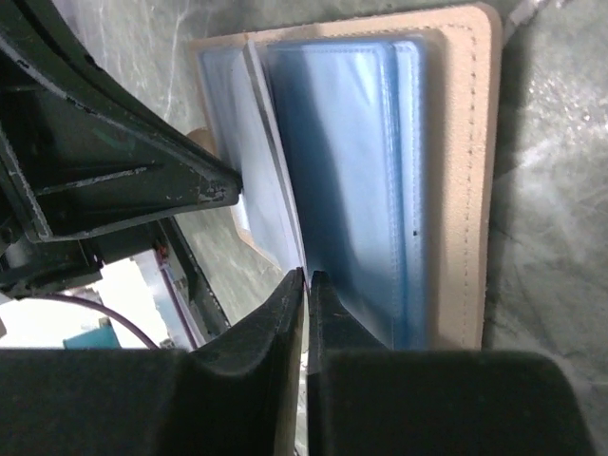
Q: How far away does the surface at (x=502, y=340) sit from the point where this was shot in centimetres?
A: 9.9 centimeters.
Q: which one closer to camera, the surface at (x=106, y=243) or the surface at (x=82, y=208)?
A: The surface at (x=82, y=208).
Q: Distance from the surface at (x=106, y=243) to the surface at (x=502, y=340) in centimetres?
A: 39.1 centimeters.
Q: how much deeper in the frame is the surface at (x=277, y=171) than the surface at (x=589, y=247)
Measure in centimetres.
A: 7.3 centimeters.
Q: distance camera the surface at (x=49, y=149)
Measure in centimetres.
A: 16.8 centimeters.
